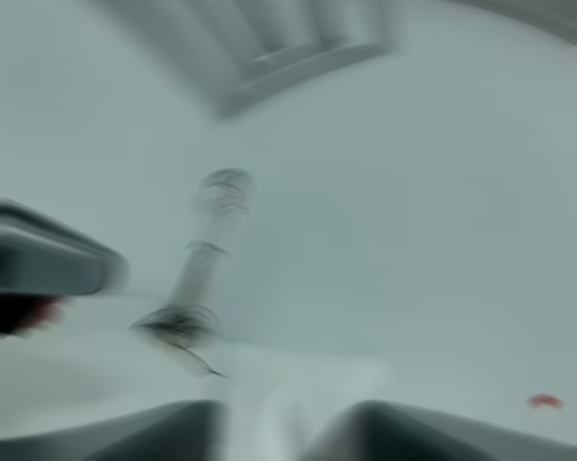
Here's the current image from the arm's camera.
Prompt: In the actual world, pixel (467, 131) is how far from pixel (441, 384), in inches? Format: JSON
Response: {"answer_in": 26.6}

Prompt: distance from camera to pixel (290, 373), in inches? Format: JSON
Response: {"answer_in": 3.6}

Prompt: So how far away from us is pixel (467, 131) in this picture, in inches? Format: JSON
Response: {"answer_in": 23.0}

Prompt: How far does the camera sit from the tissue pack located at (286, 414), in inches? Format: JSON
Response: {"answer_in": 3.1}

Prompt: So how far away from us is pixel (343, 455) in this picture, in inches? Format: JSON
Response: {"answer_in": 2.6}

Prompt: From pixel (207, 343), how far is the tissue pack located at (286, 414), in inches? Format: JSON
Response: {"answer_in": 22.6}

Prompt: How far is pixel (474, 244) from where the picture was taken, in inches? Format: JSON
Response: {"answer_in": 19.5}

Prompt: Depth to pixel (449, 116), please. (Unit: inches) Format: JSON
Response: {"answer_in": 24.2}

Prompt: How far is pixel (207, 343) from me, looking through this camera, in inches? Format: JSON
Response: {"answer_in": 22.1}

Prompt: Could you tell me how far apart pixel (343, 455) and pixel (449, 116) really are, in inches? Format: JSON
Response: {"answer_in": 32.6}

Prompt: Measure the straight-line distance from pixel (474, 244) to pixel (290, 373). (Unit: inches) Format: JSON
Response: {"answer_in": 23.9}

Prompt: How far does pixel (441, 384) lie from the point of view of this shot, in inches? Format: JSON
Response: {"answer_in": 16.4}

